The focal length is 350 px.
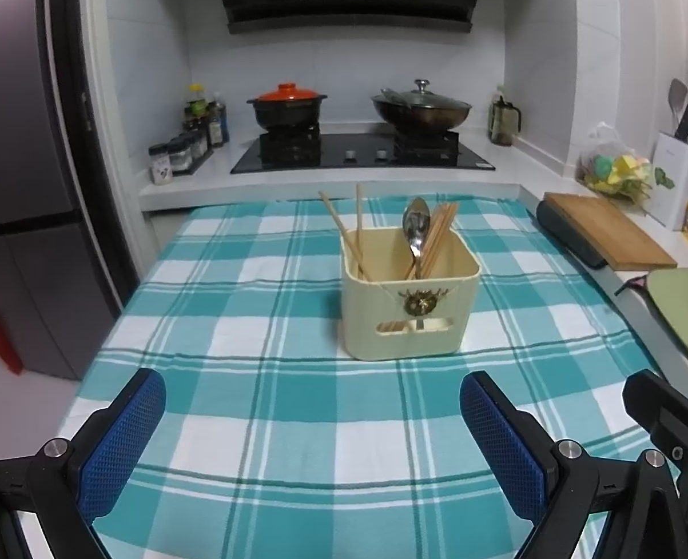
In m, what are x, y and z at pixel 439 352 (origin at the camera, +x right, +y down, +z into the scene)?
(0.127, 0.096, 0.447)

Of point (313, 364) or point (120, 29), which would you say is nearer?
point (313, 364)

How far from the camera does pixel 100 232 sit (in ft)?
2.56

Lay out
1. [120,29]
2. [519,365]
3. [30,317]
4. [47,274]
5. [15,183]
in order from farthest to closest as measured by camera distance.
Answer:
[30,317] → [47,274] → [15,183] → [120,29] → [519,365]

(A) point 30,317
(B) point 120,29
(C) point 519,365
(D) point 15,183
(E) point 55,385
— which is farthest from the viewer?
(E) point 55,385

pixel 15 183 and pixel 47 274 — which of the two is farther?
pixel 47 274

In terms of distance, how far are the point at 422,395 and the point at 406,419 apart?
39 mm

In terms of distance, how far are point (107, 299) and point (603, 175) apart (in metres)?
1.52

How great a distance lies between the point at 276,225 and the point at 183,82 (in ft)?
2.61

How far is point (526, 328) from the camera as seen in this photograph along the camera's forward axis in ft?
1.58

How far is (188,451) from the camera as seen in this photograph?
0.32 metres

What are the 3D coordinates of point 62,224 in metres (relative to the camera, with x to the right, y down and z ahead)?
(-0.809, -0.158, 0.773)

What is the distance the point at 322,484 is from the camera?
1.004ft

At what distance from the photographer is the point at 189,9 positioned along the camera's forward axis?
0.95m

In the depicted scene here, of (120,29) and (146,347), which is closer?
(146,347)

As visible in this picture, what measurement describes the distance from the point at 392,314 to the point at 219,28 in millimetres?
1267

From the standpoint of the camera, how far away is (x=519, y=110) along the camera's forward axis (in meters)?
1.11

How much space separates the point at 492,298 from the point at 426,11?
1.05m

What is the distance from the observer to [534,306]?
521mm

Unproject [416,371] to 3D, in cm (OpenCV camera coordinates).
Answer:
(9.2, 11.5, 42.8)

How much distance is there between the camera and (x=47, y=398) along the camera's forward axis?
1.10m

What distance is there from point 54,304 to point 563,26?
1921 mm

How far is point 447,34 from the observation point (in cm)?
107.6
